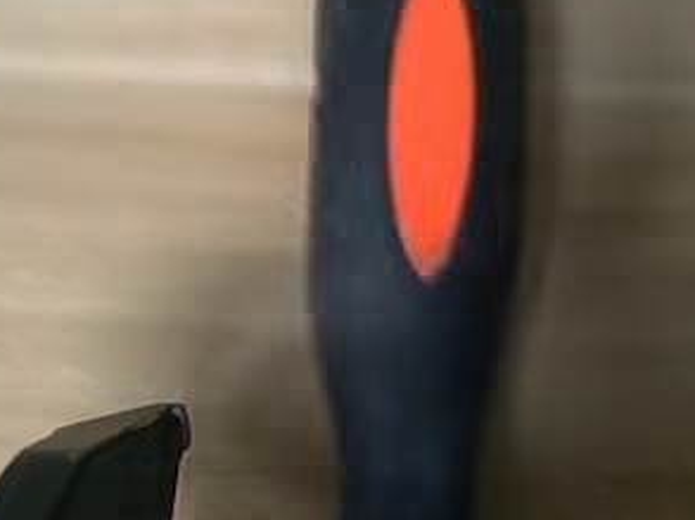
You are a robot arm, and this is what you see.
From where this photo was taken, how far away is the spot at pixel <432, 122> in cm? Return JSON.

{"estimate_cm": 10}

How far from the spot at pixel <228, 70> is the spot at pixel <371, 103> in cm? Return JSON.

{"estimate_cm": 3}

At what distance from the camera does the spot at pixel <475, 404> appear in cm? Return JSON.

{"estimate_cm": 11}

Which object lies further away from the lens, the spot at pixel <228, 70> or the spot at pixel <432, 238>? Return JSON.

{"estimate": "spot at pixel <228, 70>"}

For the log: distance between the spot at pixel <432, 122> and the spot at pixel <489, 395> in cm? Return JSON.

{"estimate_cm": 3}

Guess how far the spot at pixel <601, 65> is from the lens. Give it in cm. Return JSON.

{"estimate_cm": 12}

